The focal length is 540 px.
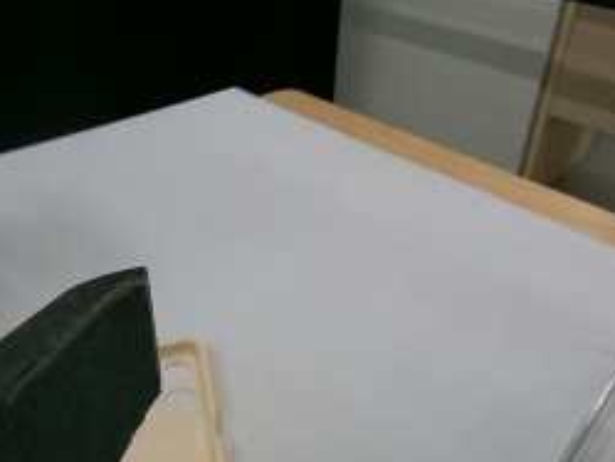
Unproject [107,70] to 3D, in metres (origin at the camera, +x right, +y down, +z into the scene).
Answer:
(-0.465, -0.376, 1.325)

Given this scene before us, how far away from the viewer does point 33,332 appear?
72mm

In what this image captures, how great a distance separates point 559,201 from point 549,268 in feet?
0.512

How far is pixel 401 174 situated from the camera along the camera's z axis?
1.753 ft

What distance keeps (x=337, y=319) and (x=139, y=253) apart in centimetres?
16.5

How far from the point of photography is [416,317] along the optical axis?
1.187ft

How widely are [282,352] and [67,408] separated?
27.3 centimetres

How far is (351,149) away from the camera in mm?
579

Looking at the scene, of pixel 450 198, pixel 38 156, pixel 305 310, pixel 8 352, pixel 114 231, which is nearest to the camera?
pixel 8 352

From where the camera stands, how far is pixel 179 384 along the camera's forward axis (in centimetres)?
31.5

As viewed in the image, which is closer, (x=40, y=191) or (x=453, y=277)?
(x=453, y=277)

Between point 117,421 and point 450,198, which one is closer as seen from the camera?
point 117,421

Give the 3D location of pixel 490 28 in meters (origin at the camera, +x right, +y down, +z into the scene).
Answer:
(0.513, -0.568, 1.475)

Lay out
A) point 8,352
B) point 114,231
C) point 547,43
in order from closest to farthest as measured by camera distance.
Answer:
point 8,352 → point 114,231 → point 547,43

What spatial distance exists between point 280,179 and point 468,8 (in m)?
1.233

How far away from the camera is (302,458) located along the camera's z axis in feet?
0.901

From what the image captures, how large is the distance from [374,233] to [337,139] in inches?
7.36

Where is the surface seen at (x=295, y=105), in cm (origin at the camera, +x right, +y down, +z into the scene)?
(-1.5, -17.0, 73.6)

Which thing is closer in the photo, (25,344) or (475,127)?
(25,344)

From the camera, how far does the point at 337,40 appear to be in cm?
162.6

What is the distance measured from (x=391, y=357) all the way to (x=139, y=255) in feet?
0.683

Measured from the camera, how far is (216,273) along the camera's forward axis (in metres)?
0.403

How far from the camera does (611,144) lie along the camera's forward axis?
2.030 m
